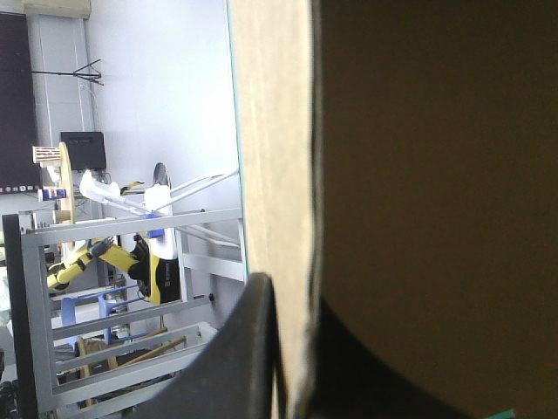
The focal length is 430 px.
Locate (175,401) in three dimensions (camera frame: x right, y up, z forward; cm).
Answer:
(-1.4, -3.1, 6.3)

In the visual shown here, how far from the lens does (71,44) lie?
4291 mm

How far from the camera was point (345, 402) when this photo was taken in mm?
61

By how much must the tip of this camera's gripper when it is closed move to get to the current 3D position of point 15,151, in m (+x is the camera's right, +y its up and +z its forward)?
(-2.404, 0.369, 3.904)

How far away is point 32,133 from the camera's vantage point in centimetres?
410.6

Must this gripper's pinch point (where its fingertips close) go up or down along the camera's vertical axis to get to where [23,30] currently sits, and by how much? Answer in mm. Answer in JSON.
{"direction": "up", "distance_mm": 1510}

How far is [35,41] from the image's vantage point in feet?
13.54

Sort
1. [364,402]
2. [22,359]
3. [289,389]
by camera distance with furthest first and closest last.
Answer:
[22,359]
[289,389]
[364,402]

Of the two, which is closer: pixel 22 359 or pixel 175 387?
pixel 175 387

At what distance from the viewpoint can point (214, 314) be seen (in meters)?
2.23

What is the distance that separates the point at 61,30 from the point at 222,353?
16.140 feet

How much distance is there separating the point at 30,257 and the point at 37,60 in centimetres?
374.3

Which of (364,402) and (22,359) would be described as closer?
(364,402)

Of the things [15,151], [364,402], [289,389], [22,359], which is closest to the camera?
[364,402]

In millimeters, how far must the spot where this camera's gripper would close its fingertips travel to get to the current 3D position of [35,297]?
1142

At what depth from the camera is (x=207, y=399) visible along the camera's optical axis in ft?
0.21

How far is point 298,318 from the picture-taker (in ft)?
0.29

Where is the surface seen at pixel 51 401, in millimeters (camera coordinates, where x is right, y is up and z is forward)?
(-552, -529, 1075)

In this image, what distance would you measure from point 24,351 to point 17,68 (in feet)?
12.66

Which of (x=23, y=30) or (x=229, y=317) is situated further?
(x=23, y=30)

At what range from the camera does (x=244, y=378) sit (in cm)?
6.9

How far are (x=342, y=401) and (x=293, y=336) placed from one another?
2.7cm

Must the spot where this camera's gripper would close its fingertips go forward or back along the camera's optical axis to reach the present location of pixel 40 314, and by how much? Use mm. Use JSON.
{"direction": "forward", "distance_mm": 953}

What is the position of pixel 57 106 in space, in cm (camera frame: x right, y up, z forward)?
(-208.9, 78.8, 418.2)

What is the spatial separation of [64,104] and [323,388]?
4701 mm

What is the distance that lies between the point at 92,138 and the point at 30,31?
49.93 inches

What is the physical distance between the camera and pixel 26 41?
13.481 feet
